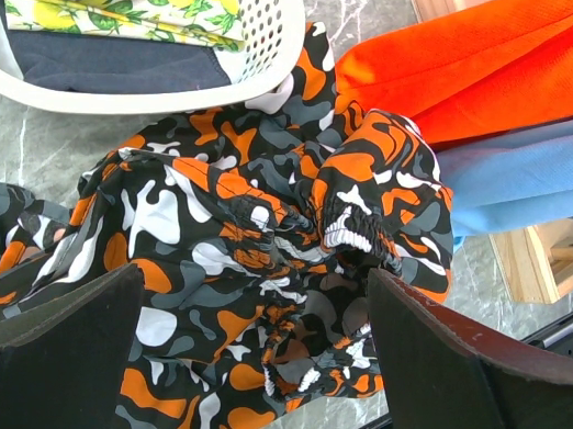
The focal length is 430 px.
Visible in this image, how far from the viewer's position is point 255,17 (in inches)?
14.46

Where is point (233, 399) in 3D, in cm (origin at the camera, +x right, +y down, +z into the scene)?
(-4.3, 14.9, 33.8)

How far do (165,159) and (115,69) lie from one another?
151 millimetres

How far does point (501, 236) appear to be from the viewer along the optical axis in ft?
1.663

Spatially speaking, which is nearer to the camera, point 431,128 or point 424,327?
point 424,327

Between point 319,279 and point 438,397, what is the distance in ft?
1.028

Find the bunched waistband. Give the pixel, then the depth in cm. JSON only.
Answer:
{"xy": [357, 228], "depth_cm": 22.3}

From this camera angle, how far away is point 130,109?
26.6 centimetres

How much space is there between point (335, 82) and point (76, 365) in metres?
0.336

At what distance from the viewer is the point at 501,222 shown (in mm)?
398

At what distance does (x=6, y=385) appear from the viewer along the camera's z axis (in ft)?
0.233

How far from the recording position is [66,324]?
0.092m

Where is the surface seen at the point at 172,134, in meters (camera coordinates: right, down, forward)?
(-0.086, -0.061, 0.325)

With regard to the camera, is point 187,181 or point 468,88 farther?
point 468,88

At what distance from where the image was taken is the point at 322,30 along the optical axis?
0.362 meters

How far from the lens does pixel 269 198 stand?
8.89 inches

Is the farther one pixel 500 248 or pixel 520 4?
pixel 500 248

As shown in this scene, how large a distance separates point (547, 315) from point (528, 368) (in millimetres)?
580
